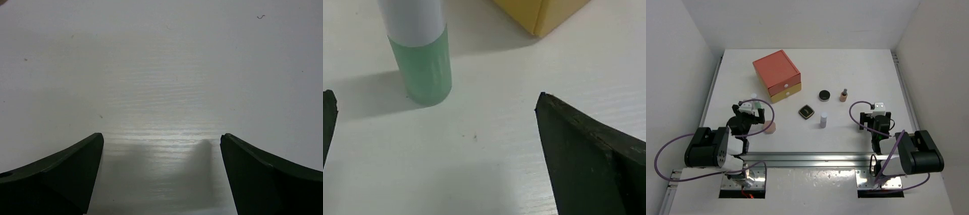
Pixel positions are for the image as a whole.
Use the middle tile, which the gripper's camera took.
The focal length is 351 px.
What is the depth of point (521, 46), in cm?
24.9
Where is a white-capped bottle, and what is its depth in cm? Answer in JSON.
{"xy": [417, 22], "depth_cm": 15.1}
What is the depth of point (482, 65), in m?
0.243
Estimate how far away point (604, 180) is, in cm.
8.5
